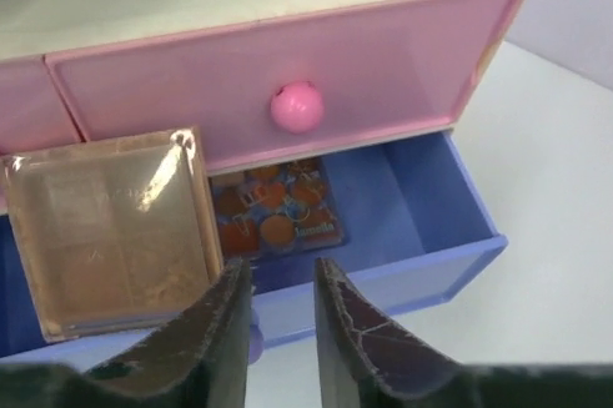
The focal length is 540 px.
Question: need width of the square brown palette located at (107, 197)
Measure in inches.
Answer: Approximately 3 inches.

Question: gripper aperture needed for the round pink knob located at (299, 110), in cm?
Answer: Approximately 2 centimetres.

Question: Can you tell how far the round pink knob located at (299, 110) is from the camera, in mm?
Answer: Approximately 189 millimetres.

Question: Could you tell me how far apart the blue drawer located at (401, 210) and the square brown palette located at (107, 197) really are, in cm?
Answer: Approximately 18 centimetres.

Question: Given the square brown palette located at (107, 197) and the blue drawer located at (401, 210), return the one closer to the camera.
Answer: The square brown palette.

